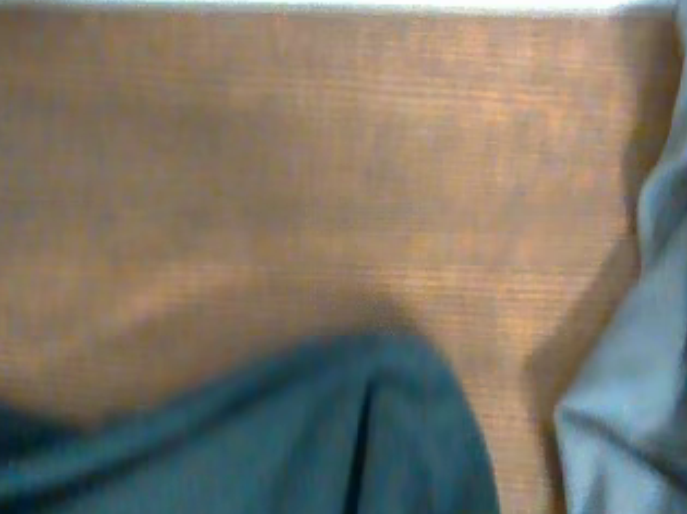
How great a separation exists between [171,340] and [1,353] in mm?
54

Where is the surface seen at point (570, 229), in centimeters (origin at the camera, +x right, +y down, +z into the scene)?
(6.2, -0.7, 20.4)

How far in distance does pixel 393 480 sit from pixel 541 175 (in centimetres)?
9.6

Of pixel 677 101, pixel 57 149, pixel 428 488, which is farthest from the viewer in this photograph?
pixel 57 149

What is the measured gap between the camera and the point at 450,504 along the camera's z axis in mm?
177

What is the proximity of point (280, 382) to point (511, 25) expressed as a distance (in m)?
0.126

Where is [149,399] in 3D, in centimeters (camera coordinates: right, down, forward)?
(-5.7, 4.2, 20.0)

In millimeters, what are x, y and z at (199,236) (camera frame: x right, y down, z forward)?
(-44, -6, 211)

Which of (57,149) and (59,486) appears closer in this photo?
(59,486)

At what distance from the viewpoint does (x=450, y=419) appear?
0.183 m

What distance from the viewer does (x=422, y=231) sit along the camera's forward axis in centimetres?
20.6

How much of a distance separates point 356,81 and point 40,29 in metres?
0.107

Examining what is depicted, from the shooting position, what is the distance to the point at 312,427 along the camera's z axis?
182 mm

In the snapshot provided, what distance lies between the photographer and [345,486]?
0.180m

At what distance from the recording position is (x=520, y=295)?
20.0 cm

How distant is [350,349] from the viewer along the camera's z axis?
0.623 feet

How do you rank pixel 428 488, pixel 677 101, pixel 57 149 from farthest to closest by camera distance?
pixel 57 149 > pixel 677 101 > pixel 428 488

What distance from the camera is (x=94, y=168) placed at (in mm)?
218

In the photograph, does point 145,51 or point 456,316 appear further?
point 145,51

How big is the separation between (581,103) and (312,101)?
3.05 inches

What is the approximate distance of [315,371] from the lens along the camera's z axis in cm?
18.8

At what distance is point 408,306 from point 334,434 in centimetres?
4.3
